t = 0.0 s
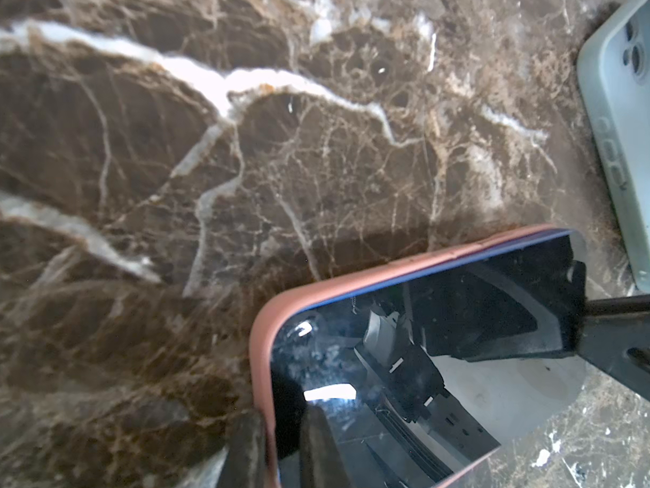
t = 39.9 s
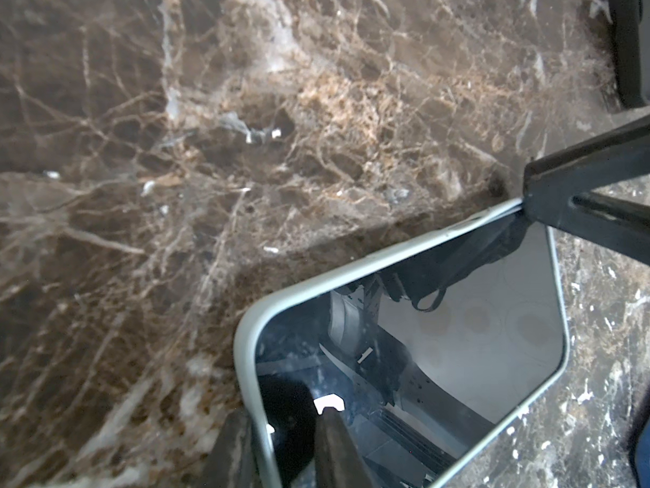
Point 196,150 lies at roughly 9 cm from the camera.
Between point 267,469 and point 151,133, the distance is 8 cm.
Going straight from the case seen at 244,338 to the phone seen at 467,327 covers 9 cm.
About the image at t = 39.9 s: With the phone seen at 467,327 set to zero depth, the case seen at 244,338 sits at -5 cm.
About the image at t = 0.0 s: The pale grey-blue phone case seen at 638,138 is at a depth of 22 cm.
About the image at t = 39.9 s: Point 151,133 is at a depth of 9 cm.
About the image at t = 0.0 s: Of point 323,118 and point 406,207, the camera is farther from point 406,207.
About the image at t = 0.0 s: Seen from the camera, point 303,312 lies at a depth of 9 cm.
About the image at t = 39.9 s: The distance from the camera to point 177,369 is 9 cm.
